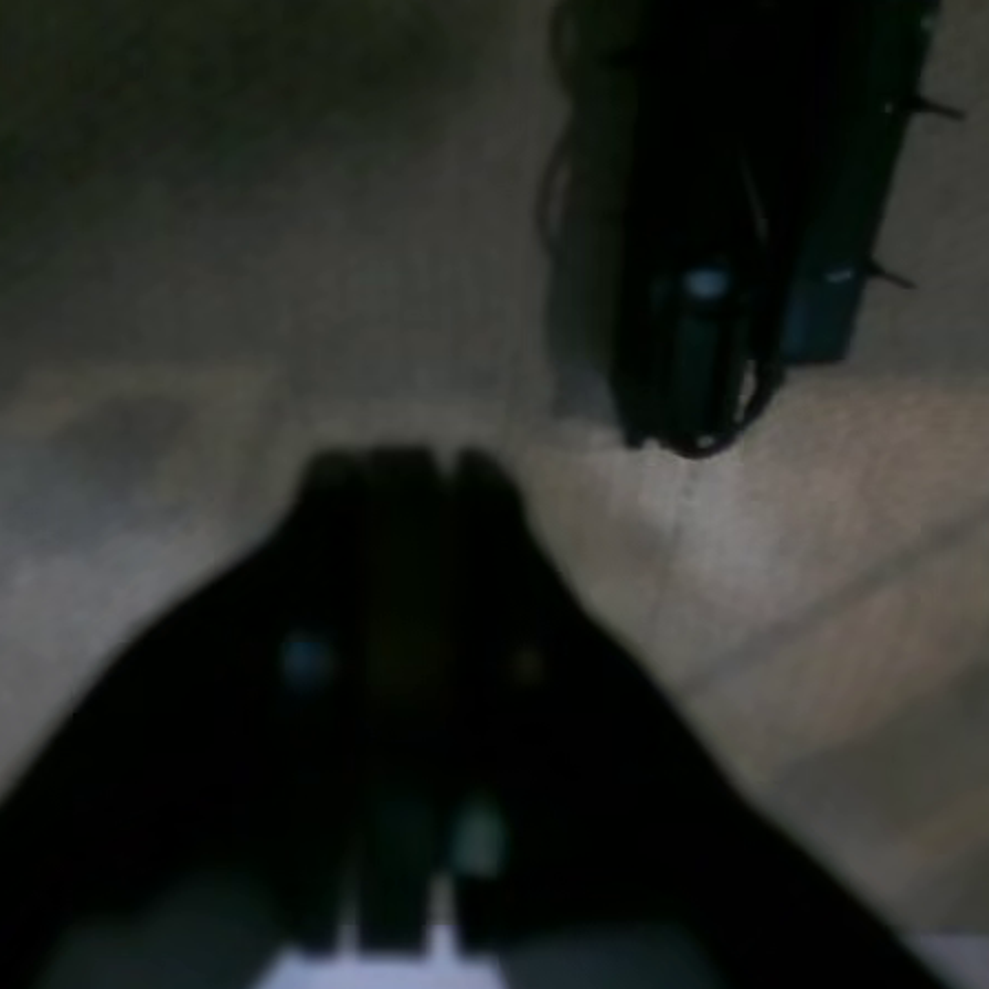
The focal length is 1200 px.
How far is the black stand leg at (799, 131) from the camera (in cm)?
55.3
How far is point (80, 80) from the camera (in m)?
0.601
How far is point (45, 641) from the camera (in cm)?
88.4
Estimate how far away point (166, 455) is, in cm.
76.3
